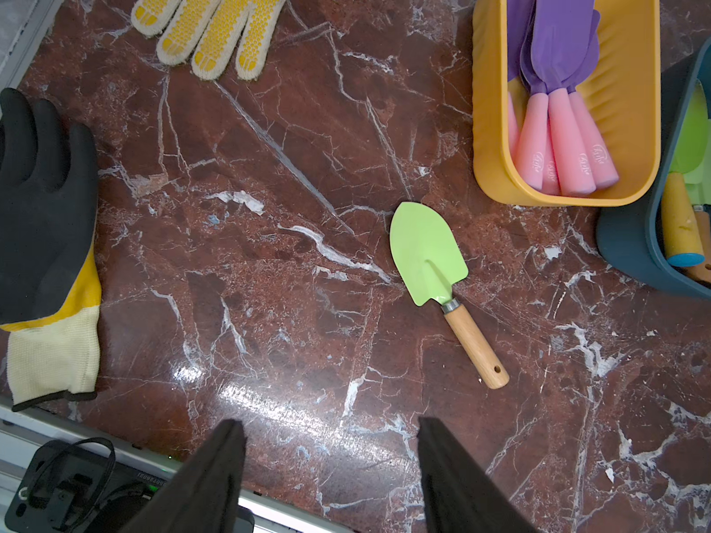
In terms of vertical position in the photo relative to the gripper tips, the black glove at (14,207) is further up.
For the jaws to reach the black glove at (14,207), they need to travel 25.0 cm to the left, 1.9 cm up and 16.9 cm forward.
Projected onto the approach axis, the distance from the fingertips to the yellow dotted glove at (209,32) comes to 28.5 cm.
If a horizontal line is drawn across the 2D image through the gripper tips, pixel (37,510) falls below it.
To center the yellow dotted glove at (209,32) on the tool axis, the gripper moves 11.3 cm to the left and 14.5 cm up.
